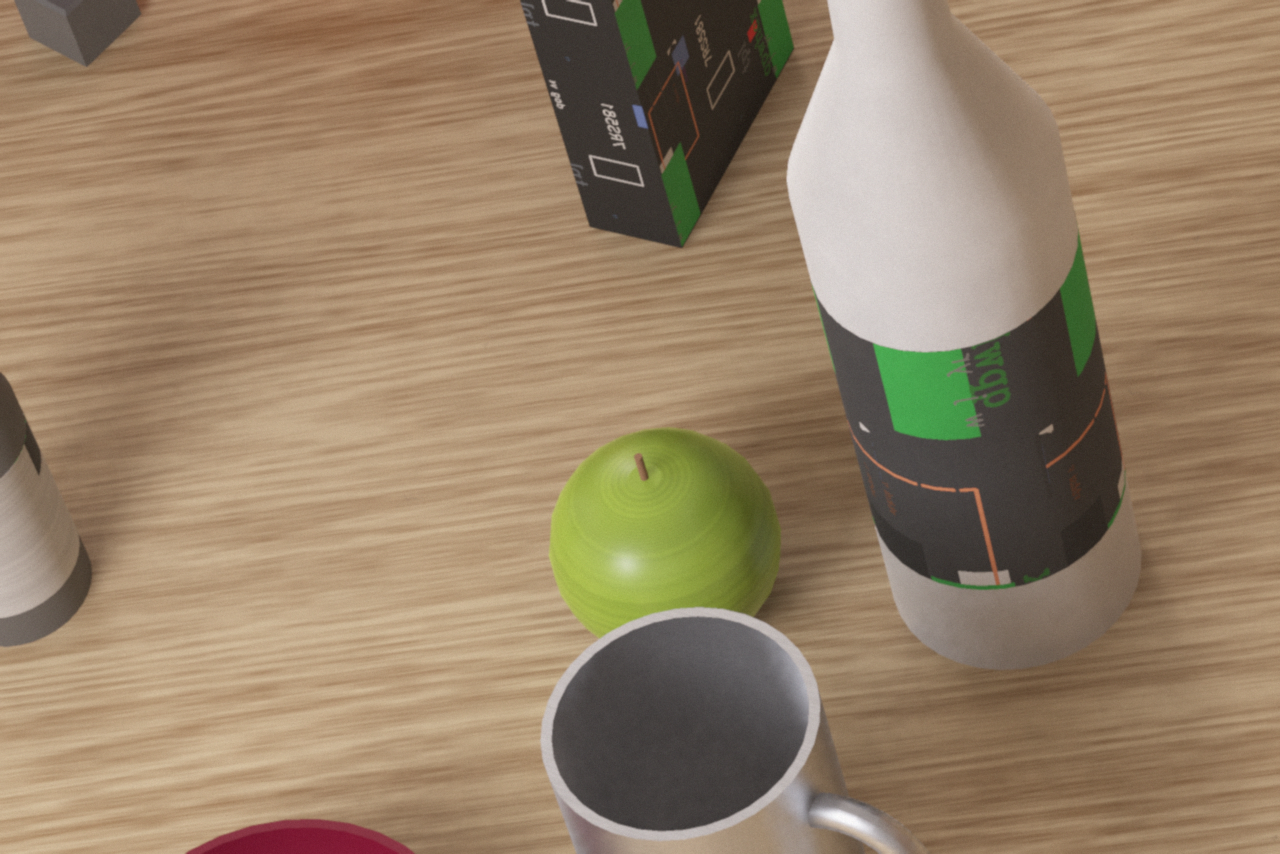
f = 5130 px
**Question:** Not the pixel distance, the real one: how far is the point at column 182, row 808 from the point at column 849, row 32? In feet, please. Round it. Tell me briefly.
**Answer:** It comes to 1 ft.

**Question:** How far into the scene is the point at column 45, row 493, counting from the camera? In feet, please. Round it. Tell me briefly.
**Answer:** 5 ft.

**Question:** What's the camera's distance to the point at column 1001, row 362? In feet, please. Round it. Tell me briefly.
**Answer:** About 5 ft.

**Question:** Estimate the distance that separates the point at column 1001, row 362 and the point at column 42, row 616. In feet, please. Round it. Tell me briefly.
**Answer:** I'd say 1 ft.

